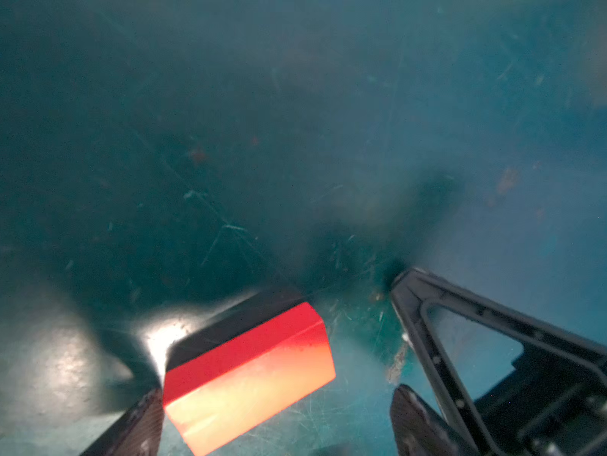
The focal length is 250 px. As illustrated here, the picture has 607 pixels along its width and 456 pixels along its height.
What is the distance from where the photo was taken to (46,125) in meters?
0.06

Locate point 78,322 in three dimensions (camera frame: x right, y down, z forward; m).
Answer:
(-0.071, 0.028, 0.072)

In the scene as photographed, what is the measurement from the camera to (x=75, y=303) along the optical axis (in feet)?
0.23

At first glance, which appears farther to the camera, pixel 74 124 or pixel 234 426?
pixel 234 426

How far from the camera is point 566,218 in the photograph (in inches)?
6.87

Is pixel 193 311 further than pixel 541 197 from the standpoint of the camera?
No

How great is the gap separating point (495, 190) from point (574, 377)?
7.9cm

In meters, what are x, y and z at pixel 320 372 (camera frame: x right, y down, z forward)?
(0.006, 0.053, 0.097)

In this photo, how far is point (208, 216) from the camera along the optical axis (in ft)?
0.27

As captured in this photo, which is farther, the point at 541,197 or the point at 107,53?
the point at 541,197

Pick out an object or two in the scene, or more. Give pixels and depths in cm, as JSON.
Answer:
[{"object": "red block", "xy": [249, 367], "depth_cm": 8.4}]

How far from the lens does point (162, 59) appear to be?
0.07m

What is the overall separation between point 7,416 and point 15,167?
0.243 feet

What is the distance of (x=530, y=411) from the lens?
97mm

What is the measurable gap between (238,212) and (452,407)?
0.11 m

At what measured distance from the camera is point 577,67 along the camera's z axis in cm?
14.0

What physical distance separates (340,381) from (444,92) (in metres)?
0.13

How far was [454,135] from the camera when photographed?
0.389 ft
